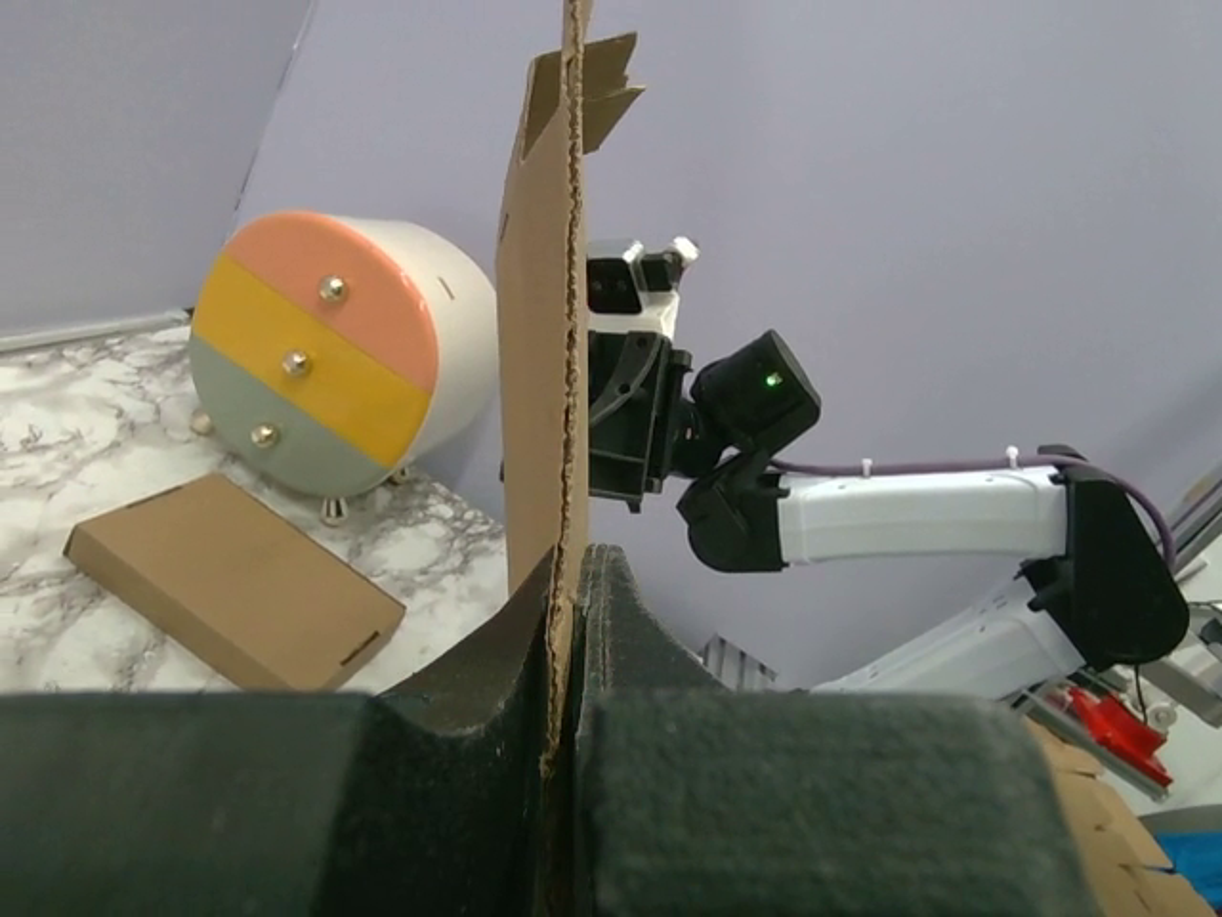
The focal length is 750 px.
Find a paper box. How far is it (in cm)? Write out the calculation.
Position in the image: (197, 554)
Endpoints: (129, 505), (353, 670)
Span in the image = sqrt((353 - 129)**2 + (670 - 505)**2) = 278 px
Physical span ~ 20.4 cm
Distance = focal length * physical span / span in the image = 750 * 20.4 / 278 = 55.0 cm
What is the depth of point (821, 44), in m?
0.681
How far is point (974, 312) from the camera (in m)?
0.719
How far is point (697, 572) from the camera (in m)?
0.899
